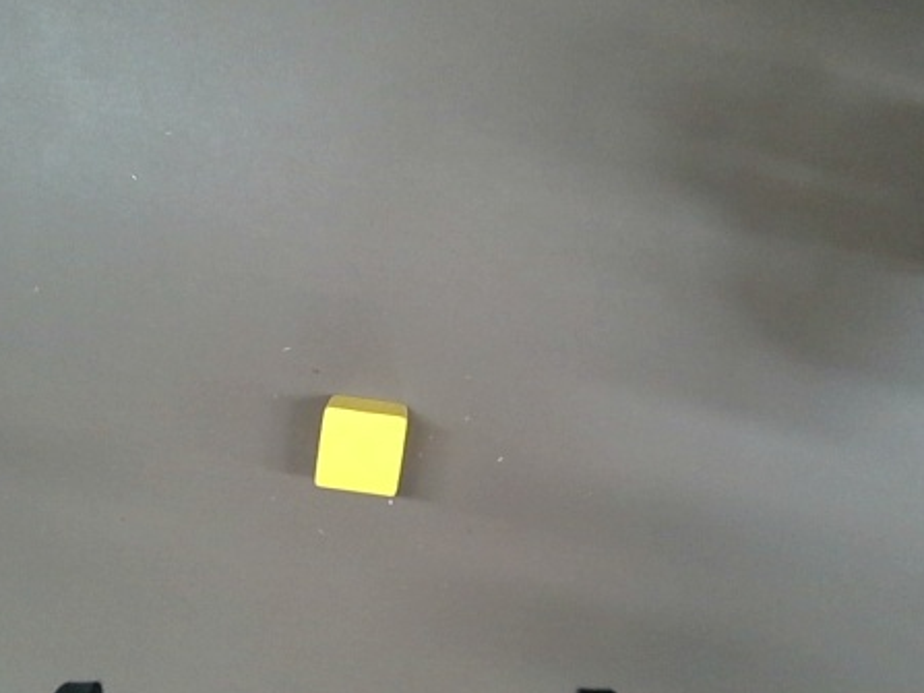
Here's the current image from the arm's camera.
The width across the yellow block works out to 5 cm.
